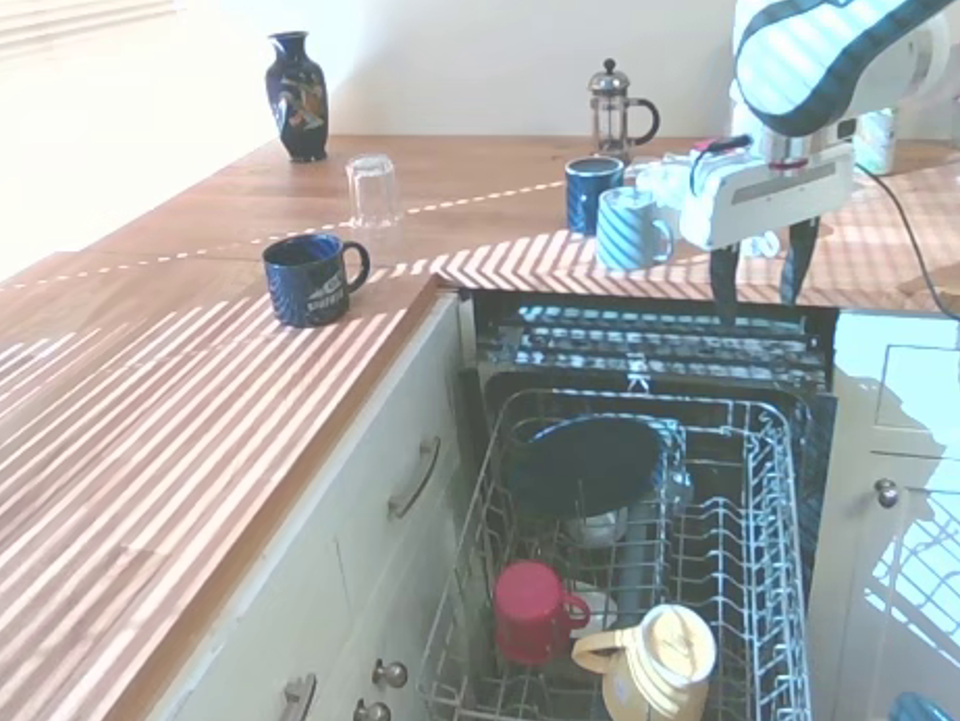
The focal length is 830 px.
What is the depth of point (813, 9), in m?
0.568
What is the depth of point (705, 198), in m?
0.725
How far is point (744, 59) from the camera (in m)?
0.613
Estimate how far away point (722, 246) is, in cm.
76.5
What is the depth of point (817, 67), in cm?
57.2
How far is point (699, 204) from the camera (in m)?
0.731
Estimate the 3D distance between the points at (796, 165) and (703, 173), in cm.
9.3
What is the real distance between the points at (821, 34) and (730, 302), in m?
0.303
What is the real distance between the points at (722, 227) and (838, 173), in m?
0.153
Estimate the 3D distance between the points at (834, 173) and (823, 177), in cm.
1.5
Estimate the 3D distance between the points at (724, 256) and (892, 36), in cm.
28.0
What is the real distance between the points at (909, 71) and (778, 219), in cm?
19.8
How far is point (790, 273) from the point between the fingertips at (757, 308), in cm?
5.0
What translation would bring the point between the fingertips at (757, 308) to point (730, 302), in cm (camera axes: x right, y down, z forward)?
-4.0, -0.9, -4.3
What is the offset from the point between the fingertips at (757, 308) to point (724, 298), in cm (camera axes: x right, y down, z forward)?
-4.5, -1.3, -3.8
